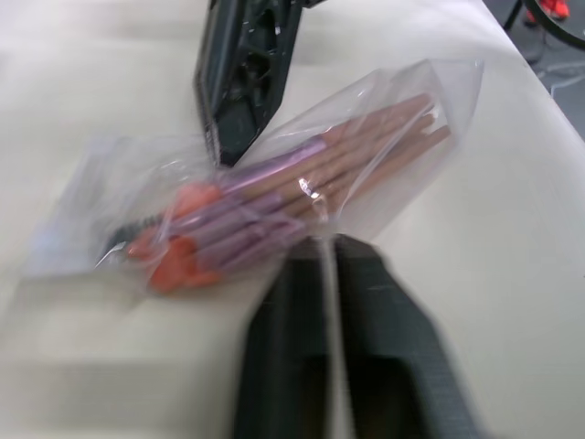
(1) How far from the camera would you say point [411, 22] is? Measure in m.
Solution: 0.223 m
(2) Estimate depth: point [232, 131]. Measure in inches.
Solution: 4.7 in
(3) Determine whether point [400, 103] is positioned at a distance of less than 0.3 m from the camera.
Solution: Yes
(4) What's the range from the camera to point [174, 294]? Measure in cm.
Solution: 9.8 cm
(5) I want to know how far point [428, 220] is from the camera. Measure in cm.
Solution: 12.1 cm
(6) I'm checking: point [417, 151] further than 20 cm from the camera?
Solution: No
